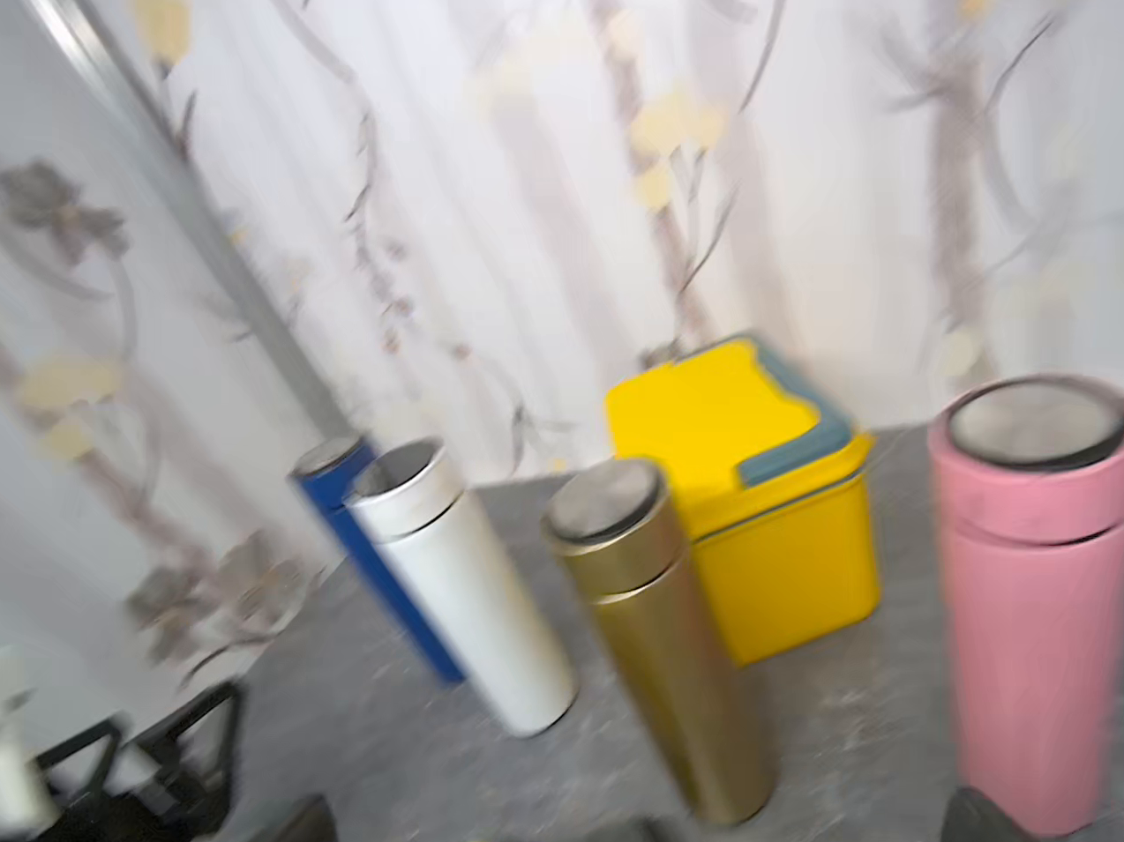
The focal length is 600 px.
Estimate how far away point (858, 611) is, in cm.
43.6
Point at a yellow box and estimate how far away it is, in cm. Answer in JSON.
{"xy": [760, 452], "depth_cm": 37.8}
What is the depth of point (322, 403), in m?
0.848
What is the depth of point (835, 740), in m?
0.387
